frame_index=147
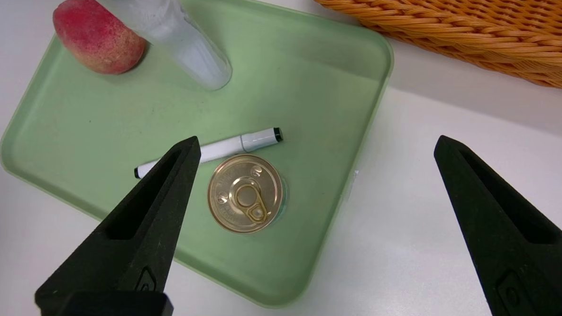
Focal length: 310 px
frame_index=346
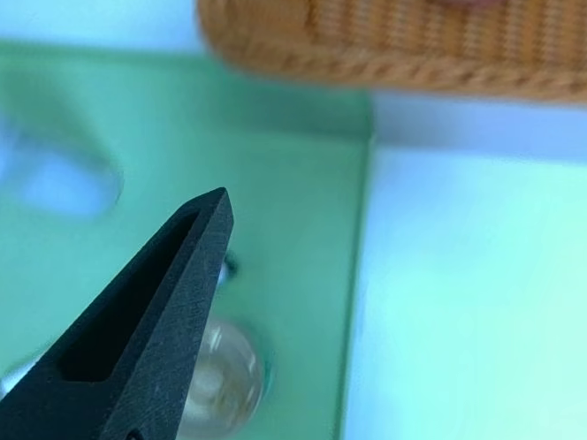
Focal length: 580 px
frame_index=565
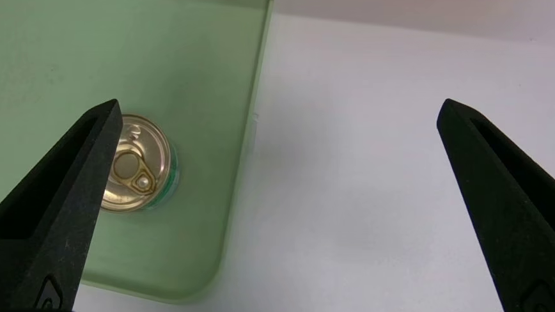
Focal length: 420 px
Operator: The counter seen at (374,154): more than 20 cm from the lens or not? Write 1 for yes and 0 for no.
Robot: 1
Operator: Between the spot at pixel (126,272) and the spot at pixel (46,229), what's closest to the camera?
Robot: spot at pixel (46,229)
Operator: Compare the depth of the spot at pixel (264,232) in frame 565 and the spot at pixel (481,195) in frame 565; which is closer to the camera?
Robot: spot at pixel (481,195) in frame 565
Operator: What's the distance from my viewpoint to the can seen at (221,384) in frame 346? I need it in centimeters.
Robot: 31.0
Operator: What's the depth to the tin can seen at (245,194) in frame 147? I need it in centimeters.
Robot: 26.0
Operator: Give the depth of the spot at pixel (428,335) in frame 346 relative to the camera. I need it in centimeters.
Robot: 32.7
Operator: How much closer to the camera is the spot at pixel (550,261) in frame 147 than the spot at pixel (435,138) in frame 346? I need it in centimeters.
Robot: 27.7
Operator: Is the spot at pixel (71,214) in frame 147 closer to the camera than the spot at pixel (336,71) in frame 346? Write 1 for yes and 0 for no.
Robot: 0
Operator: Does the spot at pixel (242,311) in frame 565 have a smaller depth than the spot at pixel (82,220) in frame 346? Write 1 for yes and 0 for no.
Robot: 1
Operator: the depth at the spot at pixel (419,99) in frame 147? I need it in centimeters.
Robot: 27.8
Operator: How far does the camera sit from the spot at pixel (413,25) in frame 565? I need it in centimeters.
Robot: 32.2
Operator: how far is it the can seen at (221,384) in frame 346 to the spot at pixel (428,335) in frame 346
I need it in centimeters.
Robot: 11.8
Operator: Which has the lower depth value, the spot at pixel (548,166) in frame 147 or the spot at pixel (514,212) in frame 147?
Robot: spot at pixel (514,212) in frame 147
